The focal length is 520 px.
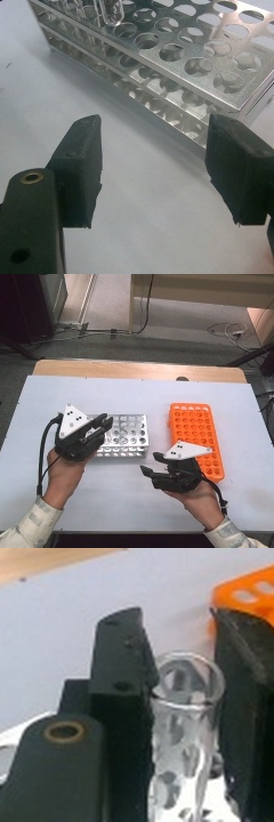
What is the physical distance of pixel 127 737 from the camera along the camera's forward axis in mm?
84

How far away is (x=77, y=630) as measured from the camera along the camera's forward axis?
1.295ft

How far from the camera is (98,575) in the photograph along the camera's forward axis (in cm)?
44.9

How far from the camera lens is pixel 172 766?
103mm

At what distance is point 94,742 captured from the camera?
0.074 metres

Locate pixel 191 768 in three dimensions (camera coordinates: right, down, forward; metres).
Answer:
(0.011, 0.016, 0.103)

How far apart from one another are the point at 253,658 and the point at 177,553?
1.354 feet

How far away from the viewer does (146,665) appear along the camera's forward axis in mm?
94

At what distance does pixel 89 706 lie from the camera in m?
0.086

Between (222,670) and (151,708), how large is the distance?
0.028 meters

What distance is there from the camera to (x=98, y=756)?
71mm

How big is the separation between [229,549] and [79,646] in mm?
208

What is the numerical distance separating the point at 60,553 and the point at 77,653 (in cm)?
17.1

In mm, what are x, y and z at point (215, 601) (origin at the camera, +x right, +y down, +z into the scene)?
(55, -59, 364)

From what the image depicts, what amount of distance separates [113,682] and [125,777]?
0.016 metres

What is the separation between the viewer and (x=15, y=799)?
0.063 m

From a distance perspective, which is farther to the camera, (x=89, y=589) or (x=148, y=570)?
(x=148, y=570)

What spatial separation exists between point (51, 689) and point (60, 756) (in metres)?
0.281

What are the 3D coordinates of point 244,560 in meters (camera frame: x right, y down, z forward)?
(0.102, -0.118, 0.487)
